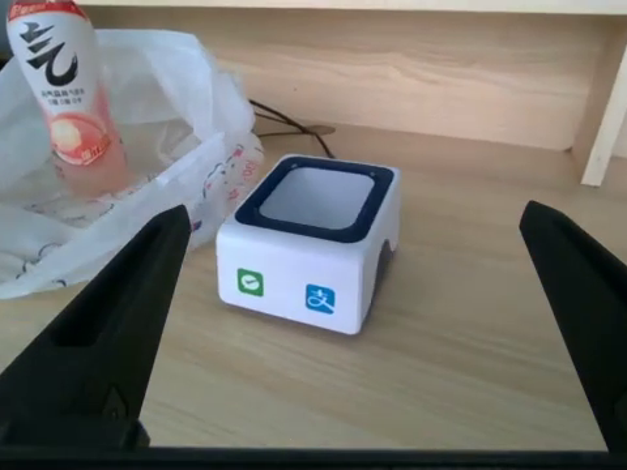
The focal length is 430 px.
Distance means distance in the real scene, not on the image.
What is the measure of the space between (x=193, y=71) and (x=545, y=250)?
16.06 inches

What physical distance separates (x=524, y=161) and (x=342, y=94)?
0.26 m

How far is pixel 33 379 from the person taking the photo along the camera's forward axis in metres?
0.07

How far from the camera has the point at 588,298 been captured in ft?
0.28

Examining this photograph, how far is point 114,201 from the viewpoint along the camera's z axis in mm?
423

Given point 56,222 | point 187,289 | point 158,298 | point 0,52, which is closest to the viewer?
point 158,298

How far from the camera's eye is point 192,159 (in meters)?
0.35

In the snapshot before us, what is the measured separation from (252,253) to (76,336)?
0.579ft

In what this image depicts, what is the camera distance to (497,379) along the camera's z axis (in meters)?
0.23

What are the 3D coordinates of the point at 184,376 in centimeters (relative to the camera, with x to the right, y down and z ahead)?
(-7.2, 8.0, 24.2)

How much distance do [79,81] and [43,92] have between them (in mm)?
30

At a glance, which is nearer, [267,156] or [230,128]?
[230,128]

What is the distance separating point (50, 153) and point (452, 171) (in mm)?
429

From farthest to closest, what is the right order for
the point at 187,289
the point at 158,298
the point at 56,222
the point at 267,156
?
the point at 267,156, the point at 56,222, the point at 187,289, the point at 158,298

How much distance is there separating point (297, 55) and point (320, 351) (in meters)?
0.47

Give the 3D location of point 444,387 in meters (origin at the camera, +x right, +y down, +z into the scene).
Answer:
(0.071, 0.083, 0.229)

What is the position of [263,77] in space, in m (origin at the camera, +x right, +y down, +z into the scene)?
(-0.075, -0.234, 0.642)

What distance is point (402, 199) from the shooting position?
41.4 centimetres

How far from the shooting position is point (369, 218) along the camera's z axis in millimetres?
255

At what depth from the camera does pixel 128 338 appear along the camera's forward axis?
0.273ft

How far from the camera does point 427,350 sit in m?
0.25

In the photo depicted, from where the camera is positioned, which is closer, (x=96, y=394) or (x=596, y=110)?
(x=96, y=394)
